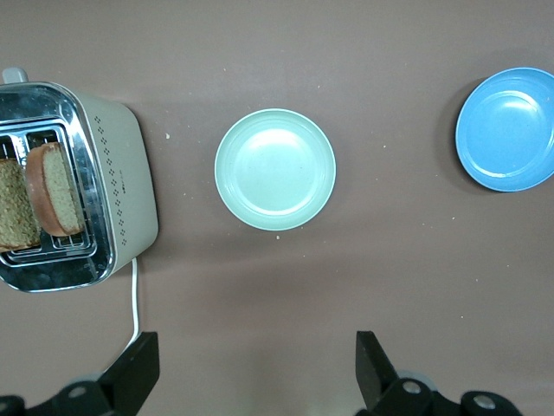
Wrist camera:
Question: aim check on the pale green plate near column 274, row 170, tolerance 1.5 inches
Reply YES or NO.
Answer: NO

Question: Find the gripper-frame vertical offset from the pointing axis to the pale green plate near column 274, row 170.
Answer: Up by 3.8 inches

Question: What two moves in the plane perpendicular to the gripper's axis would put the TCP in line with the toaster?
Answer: Left by 8.0 inches; up by 3.0 inches

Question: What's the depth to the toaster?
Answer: 17.7 inches

